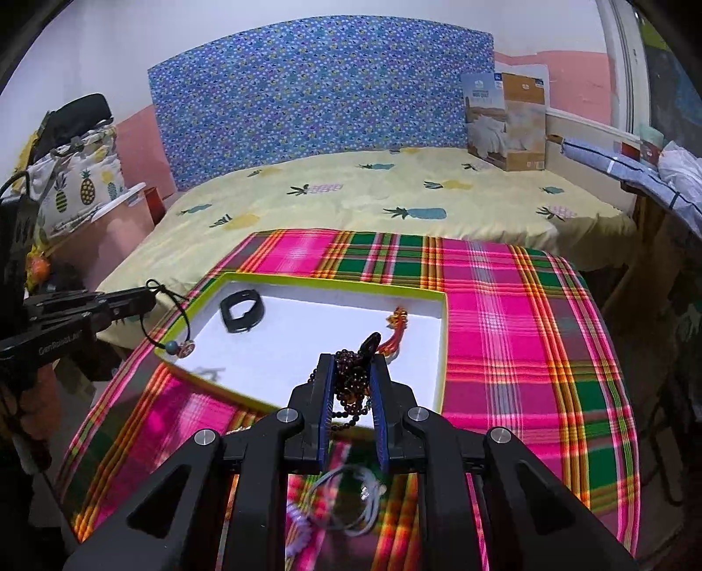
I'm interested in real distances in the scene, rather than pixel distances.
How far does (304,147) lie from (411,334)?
1330 mm

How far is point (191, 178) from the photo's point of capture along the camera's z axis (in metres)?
1.238

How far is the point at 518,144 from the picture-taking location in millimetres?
980

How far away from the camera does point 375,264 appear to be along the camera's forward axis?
0.371 metres

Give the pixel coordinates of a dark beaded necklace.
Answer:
(351, 382)

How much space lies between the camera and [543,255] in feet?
1.127

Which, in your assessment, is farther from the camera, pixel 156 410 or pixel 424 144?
pixel 424 144

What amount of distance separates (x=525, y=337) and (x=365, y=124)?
1.369 m

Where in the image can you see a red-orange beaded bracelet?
(395, 327)

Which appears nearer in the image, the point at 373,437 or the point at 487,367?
the point at 373,437

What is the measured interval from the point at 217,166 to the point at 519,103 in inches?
62.41

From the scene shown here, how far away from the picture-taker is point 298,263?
0.393 metres

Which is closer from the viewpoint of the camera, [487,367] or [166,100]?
[487,367]

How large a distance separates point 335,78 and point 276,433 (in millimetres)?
1499

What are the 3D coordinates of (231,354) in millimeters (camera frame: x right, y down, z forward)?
(-125, 63, 263)

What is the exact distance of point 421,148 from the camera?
131.1 cm

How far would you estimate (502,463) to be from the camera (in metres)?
0.051

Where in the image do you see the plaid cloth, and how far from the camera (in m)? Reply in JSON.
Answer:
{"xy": [505, 334], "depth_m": 0.249}

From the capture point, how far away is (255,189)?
1001 mm

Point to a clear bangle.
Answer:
(351, 501)

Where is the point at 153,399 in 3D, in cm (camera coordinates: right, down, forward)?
(-21.0, 11.2, 21.7)

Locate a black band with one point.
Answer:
(241,311)
